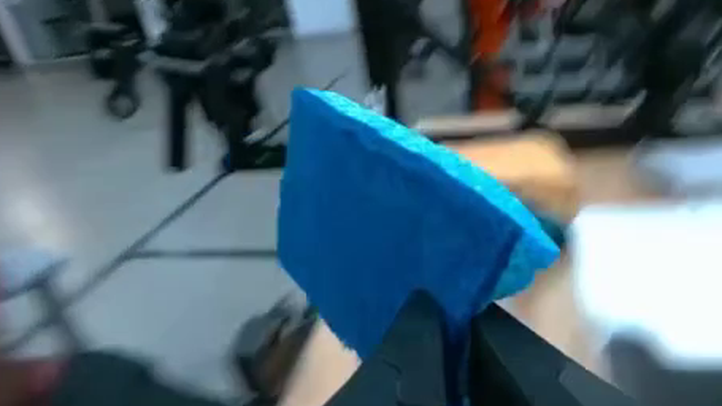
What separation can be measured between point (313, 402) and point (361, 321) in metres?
0.279

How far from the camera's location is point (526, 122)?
685 millimetres

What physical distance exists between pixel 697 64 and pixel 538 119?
19.6 centimetres

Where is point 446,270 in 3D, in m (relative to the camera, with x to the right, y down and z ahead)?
(0.016, 0.013, 0.094)

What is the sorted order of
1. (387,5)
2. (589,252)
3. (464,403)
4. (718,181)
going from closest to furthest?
(464,403) → (589,252) → (718,181) → (387,5)

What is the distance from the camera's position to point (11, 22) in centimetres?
518.7

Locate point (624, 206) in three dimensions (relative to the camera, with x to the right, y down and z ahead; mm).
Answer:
(285, 4, 532)

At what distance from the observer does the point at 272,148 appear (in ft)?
2.665

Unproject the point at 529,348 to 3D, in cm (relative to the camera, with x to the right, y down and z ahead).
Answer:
(2.5, 2.2, 7.5)

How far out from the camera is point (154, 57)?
593 mm

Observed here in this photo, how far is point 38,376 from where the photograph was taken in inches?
19.19

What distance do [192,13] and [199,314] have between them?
1486 millimetres

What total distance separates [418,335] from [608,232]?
13.64 inches

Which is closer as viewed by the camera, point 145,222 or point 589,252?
point 589,252

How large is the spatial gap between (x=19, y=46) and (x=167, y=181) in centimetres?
330.2

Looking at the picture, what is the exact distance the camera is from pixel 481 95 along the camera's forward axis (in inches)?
104.42

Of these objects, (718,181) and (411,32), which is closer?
(718,181)

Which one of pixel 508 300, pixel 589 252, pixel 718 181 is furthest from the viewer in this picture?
pixel 718 181

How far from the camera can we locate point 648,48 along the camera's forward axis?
1.972 feet

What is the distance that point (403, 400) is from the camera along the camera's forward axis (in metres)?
0.061

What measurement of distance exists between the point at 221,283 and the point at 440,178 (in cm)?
209.7

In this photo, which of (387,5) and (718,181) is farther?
(387,5)

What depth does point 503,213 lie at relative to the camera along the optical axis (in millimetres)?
86
